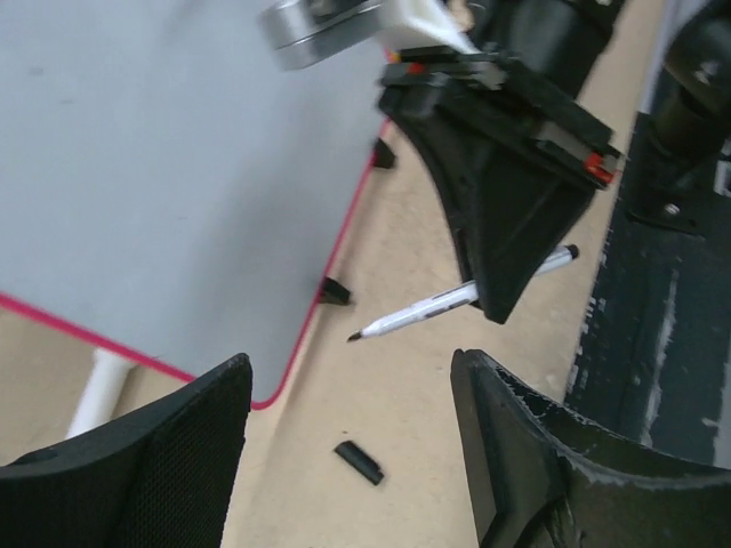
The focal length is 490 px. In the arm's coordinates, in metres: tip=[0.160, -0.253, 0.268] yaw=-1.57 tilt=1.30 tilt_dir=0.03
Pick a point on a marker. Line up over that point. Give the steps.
Marker: at (441, 303)
Where the gripper would land: (406, 454)
Gap right in the picture ≈ 0.027 m
Gap up in the picture ≈ 0.051 m
Picture right, in the arm's axes = (cos(yaw), sin(yaw)) = (cos(-1.57), sin(-1.57)) = (0.001, -1.000)
Picture up, in the arm's axes = (-sin(yaw), cos(yaw)) = (1.000, 0.001)
Move = gap right × picture right + gap up × picture up = 0.027 × (0.001, -1.000) + 0.051 × (1.000, 0.001) = (0.051, -0.027) m
Goal = tip + move = (0.160, -0.253) + (0.051, -0.027) = (0.211, -0.280) m
Distance to move = √(0.051² + (-0.027)²) = 0.058 m
Lined up already (within 0.02 m)? 0.058 ≥ 0.02, so no
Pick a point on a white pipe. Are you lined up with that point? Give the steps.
White pipe: at (111, 371)
Where the gripper would land: (406, 454)
Gap right in the picture ≈ -0.234 m
Gap up in the picture ≈ 0.061 m
Picture right, in the arm's axes = (cos(yaw), sin(yaw)) = (cos(-1.57), sin(-1.57)) = (0.001, -1.000)
Picture up, in the arm's axes = (-sin(yaw), cos(yaw)) = (1.000, 0.001)
Move = gap right × picture right + gap up × picture up = -0.234 × (0.001, -1.000) + 0.061 × (1.000, 0.001) = (0.061, 0.234) m
Goal = tip + move = (0.160, -0.253) + (0.061, 0.234) = (0.221, -0.019) m
Distance to move = √(0.061² + 0.234²) = 0.242 m
Lined up (within 0.02 m)? 0.242 ≥ 0.02, so no
